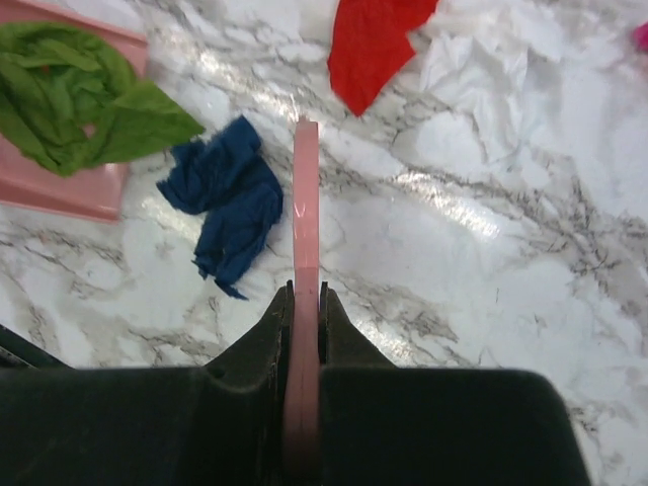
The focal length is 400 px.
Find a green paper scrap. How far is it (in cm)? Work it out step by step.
Location: (66, 83)
Edge pixels: (30, 158), (121, 56)
Span in the image = sqrt((121 - 30)**2 + (158 - 56)**2) = 137 px
Real span ~ 10.6 cm
Distance from the camera = focal length * real span / span in the image = 400 * 10.6 / 137 = 30.9 cm
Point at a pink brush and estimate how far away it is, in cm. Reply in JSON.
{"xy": [305, 152], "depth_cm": 15.5}
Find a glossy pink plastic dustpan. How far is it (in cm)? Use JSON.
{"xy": [88, 194], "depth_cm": 32.3}
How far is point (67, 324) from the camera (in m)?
0.344
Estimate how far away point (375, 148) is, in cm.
30.5
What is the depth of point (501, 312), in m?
0.319
